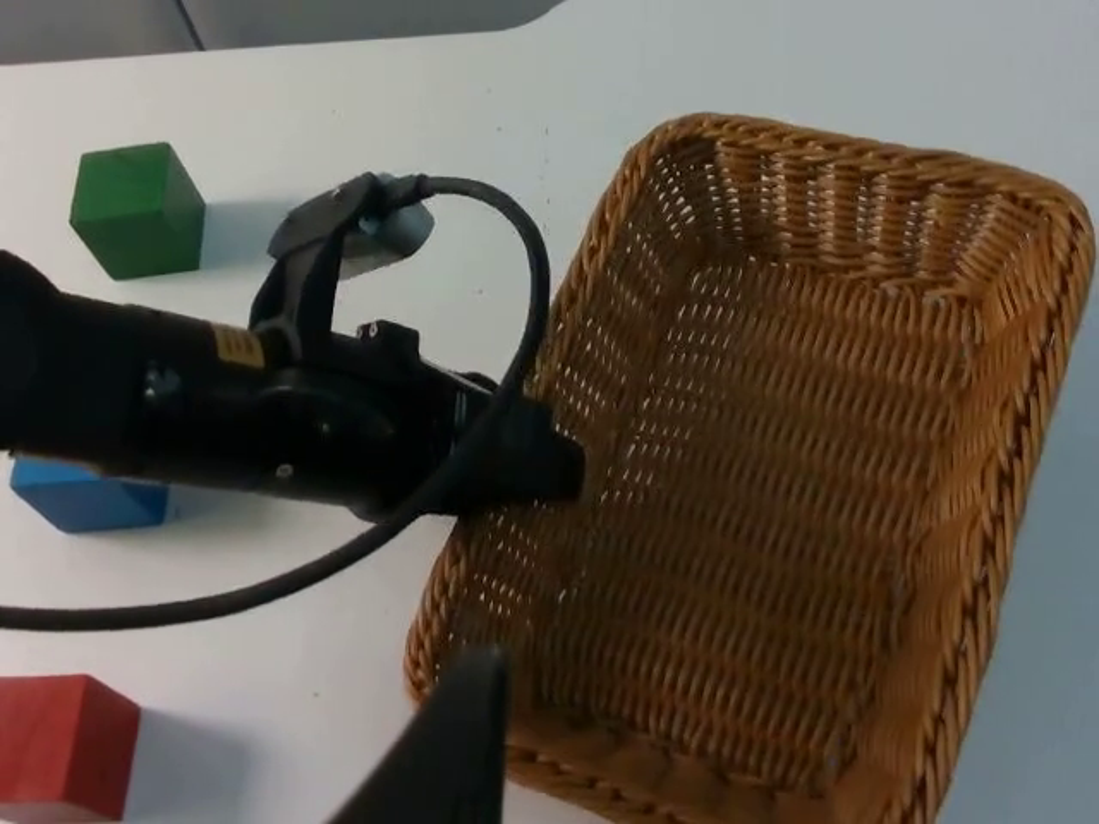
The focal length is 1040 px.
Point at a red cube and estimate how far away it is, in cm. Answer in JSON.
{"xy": [66, 728], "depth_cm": 41.3}
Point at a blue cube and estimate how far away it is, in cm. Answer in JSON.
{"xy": [71, 496], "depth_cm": 48.1}
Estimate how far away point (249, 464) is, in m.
0.341
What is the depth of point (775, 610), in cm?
45.0
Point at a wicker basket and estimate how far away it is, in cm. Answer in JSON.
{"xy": [811, 339], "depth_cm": 51.9}
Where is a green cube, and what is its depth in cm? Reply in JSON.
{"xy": [139, 210], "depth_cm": 54.7}
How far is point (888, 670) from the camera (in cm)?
42.4
